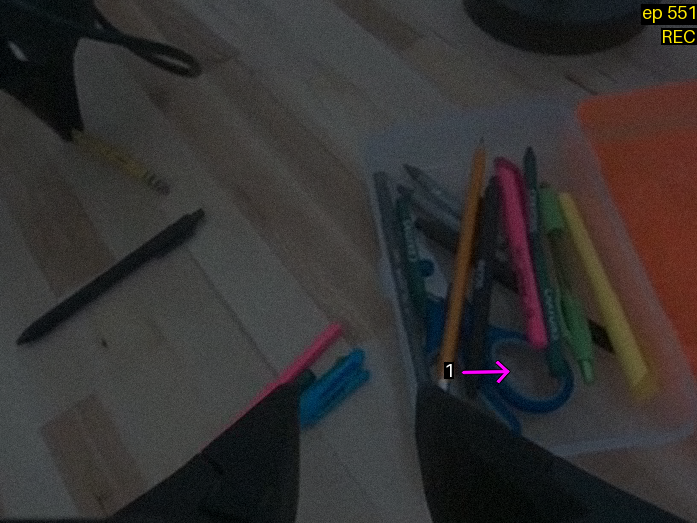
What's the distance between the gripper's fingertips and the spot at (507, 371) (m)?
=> Roughly 0.223m.
